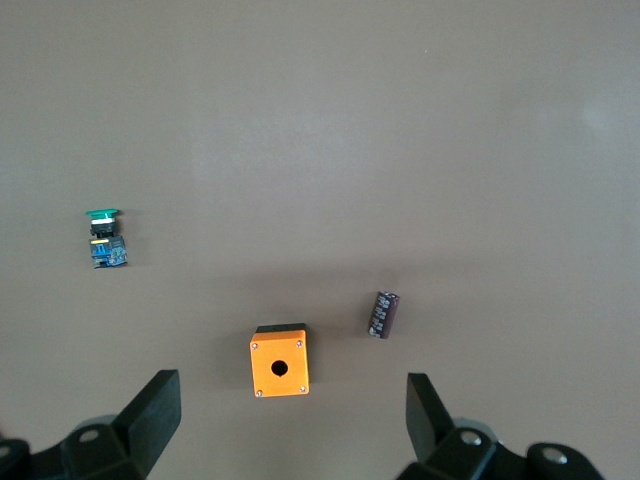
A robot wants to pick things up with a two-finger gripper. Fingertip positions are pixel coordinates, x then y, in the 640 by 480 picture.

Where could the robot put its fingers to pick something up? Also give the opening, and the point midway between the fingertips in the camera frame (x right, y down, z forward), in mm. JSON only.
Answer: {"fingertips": [[102, 206], [113, 269]], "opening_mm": 89, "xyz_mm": [-299, -5, 536]}

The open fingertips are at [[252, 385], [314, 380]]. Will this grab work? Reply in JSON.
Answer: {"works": true}

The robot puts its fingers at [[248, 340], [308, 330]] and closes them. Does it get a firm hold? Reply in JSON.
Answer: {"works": true}

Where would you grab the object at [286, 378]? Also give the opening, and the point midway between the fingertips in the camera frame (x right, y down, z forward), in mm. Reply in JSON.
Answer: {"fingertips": [[249, 360], [314, 355]], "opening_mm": 90, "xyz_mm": [-56, 162, 538]}

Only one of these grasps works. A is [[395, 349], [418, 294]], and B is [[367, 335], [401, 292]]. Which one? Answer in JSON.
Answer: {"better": "B", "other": "misses"}

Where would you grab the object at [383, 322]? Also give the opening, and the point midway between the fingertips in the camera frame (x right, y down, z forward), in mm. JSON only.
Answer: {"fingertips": [[366, 308], [398, 316]], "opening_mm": 49, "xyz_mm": [86, 102, 560]}

